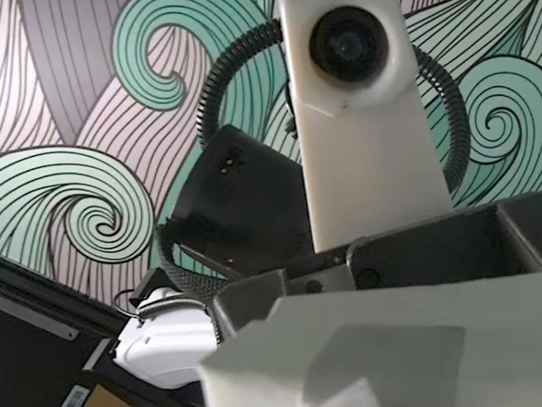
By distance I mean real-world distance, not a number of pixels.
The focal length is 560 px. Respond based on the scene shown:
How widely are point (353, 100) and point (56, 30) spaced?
645mm

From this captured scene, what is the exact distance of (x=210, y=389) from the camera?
0.270 feet

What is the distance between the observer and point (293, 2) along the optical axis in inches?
6.76

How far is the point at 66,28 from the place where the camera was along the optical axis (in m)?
0.757

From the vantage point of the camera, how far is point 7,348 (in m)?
0.973

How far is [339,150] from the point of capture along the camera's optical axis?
7.31 inches

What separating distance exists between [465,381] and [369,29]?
12.8cm

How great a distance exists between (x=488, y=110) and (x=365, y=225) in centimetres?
56.0

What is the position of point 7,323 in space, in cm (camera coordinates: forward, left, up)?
(98.0, 35.5, -16.9)

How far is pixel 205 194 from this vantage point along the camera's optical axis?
26.5 cm

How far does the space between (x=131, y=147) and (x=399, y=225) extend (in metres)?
0.641

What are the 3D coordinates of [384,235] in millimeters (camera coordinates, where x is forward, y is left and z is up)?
(179, -36, -9)

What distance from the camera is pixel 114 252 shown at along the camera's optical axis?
2.780 ft

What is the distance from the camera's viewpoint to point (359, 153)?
185mm

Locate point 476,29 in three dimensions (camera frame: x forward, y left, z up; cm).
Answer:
(65.6, -24.4, 19.9)

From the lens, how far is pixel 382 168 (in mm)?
185
